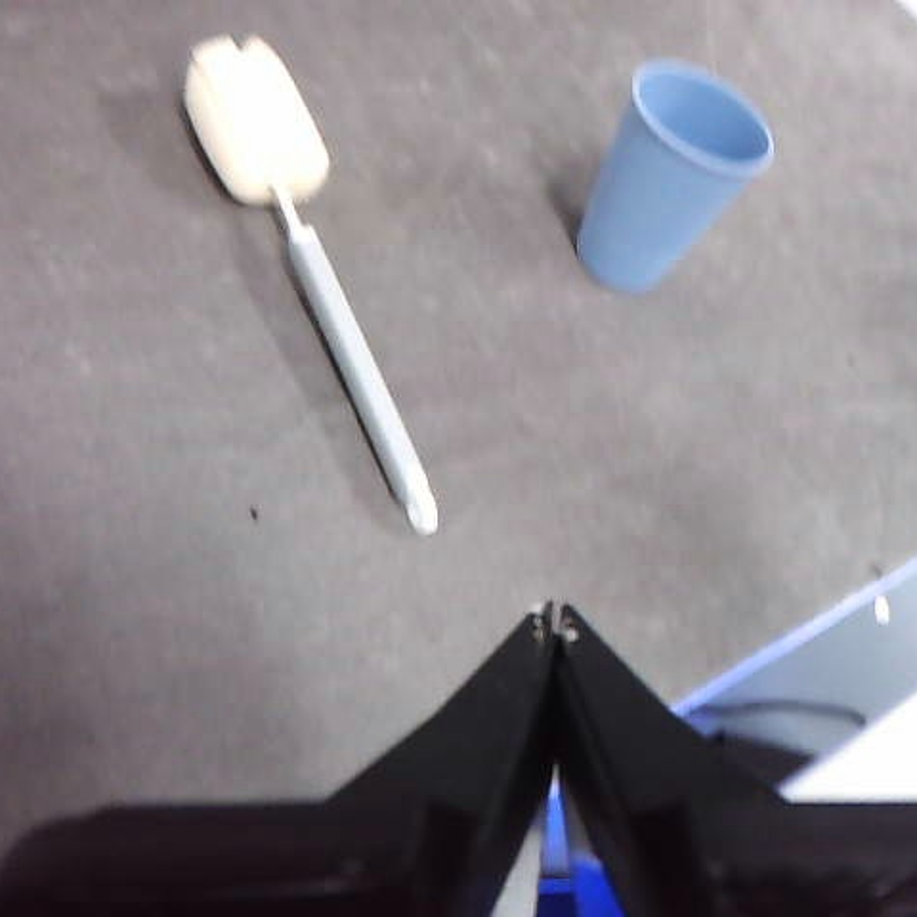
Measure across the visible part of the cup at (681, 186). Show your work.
Physical span ≈ 7.3 cm
Edge pixels: (603, 158), (729, 204)
Apparent span = sqrt((729 - 603)^2 + (204 - 158)^2) = 134 px
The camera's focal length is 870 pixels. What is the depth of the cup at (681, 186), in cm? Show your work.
Depth = focal length * physical span / apparent span = 870 * 7.3 / 134 = 47.4 cm
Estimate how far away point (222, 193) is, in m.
0.45
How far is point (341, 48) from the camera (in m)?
0.55
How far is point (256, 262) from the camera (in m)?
0.43
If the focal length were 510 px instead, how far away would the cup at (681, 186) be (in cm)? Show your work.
Depth = focal length * physical span / apparent span = 510 * 7.3 / 134 = 27.8 cm
